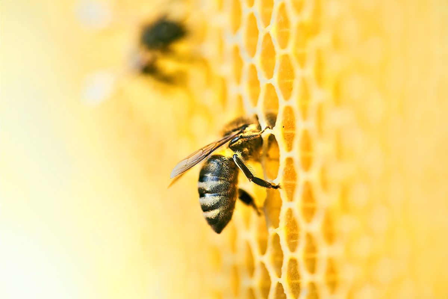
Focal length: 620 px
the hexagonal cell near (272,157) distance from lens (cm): 6.8
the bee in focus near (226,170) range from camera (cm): 6.8
